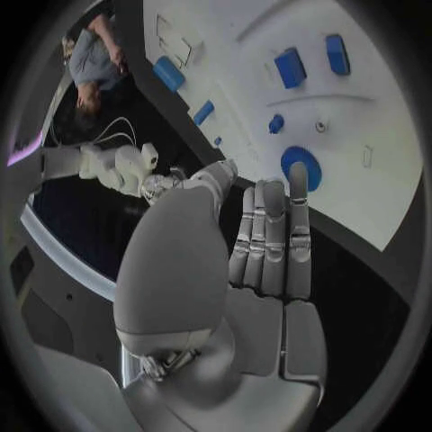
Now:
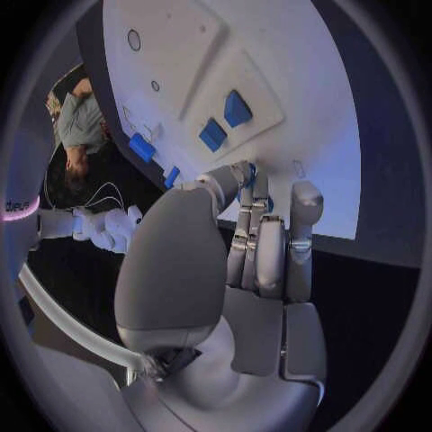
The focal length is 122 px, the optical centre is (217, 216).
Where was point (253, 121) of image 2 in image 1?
[347, 79]
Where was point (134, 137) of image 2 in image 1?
[160, 61]
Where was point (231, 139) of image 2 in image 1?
[310, 84]
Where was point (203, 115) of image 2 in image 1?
[280, 42]
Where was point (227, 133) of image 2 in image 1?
[307, 75]
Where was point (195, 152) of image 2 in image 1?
[245, 87]
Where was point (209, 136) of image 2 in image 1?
[290, 66]
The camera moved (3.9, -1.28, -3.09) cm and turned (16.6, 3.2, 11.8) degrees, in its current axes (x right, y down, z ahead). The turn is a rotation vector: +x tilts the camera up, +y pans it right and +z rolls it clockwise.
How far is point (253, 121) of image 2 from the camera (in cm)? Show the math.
Match in image 1: (347, 79)
Lens distortion: too large to triangulate
Estimated depth ≈ 8.9 cm
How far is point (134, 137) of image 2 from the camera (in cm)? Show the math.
Match in image 1: (160, 61)
Lens distortion: too large to triangulate
Estimated depth ≈ 22.4 cm
